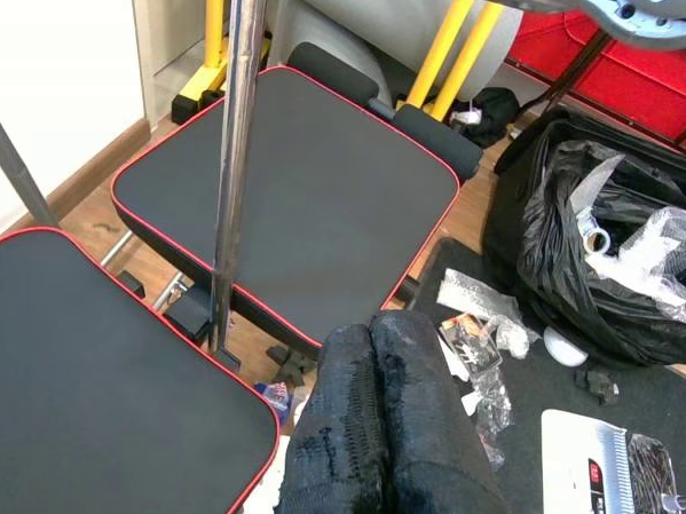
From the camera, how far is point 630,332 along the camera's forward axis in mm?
896

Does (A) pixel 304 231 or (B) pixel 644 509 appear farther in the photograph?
(B) pixel 644 509

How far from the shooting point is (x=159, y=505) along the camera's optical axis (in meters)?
0.29

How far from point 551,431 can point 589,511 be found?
0.14 m

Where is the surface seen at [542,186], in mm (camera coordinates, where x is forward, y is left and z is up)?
(919, -399, 142)

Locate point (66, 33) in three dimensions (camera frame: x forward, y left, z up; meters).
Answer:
(0.724, 0.431, 0.349)

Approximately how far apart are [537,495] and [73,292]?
0.82 m

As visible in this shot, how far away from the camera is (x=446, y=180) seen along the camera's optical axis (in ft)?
1.75

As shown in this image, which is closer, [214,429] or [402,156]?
[214,429]

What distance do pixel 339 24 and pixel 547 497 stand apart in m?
1.03

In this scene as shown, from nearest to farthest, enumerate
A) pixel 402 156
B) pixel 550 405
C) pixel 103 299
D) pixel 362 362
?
pixel 362 362, pixel 103 299, pixel 402 156, pixel 550 405

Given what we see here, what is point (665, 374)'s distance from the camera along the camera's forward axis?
1054mm

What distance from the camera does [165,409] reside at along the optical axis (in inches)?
12.83

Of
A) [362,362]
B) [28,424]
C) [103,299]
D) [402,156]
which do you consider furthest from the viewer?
[402,156]

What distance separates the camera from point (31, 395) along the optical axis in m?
0.31

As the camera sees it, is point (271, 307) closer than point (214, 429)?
No

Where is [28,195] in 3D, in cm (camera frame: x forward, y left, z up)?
(52.5, 35.7, 7.0)

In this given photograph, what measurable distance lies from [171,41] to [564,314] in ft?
3.52

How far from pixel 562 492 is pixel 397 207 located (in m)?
0.67

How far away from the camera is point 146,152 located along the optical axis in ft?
1.44

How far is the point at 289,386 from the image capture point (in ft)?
2.53

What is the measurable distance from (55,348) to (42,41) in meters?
0.58

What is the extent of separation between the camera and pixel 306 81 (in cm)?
56.4
